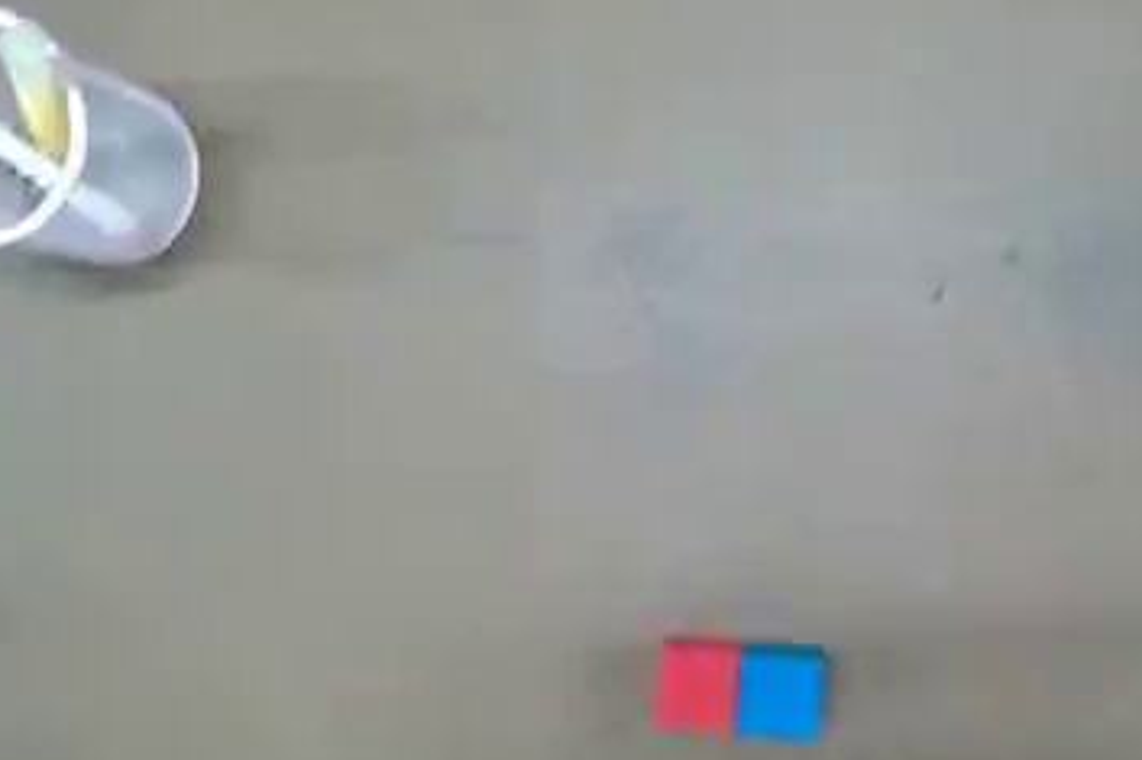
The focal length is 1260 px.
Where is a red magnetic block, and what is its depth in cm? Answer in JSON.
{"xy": [700, 667], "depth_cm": 53.2}
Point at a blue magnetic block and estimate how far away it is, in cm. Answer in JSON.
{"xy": [781, 706], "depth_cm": 53.1}
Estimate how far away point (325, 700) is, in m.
0.577
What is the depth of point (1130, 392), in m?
0.547
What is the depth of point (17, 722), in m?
0.588
